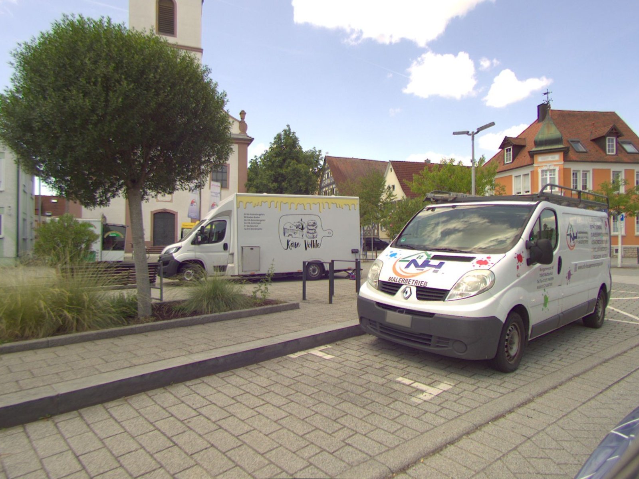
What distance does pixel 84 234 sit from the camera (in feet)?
43.3

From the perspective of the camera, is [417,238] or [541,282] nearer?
[541,282]

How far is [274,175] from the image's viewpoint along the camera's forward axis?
39711 mm

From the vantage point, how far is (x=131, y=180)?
6154mm

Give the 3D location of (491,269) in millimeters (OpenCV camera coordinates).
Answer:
(1826, 305, 4299)

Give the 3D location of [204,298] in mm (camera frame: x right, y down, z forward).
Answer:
(-2038, 1011, 6972)

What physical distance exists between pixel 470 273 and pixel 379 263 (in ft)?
4.03

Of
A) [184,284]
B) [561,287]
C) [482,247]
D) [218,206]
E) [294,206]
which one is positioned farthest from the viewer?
[294,206]

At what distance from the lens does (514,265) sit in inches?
174

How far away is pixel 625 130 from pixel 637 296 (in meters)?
31.1

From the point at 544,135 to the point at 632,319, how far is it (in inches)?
1174

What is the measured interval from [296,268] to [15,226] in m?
16.5

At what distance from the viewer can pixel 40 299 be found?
4.83 meters

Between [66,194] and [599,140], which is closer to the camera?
[66,194]

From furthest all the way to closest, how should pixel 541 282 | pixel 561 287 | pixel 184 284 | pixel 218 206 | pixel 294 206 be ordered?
pixel 294 206, pixel 218 206, pixel 184 284, pixel 561 287, pixel 541 282

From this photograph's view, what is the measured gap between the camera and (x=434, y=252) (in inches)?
193

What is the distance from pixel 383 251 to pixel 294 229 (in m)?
7.73

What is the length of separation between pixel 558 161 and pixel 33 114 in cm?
3575

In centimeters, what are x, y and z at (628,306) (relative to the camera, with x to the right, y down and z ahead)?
(651, 136, 863)

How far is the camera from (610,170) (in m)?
33.2

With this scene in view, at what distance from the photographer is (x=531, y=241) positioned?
467 cm

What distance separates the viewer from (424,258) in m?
4.84

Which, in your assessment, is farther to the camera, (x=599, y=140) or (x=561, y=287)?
(x=599, y=140)
